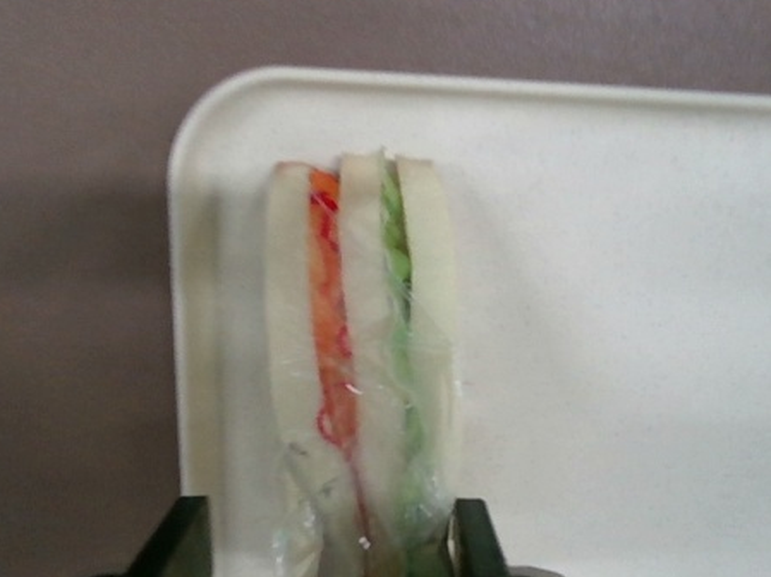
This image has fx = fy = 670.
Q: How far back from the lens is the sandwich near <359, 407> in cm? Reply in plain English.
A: Close to 14.9 cm.
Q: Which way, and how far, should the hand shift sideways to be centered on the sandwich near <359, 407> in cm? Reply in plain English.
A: Something like 0.7 cm to the right.
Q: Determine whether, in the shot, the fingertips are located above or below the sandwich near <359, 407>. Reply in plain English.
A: In the shot, the fingertips are below the sandwich near <359, 407>.
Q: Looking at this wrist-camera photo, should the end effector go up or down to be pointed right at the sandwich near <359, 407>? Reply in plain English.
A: Looks like up.
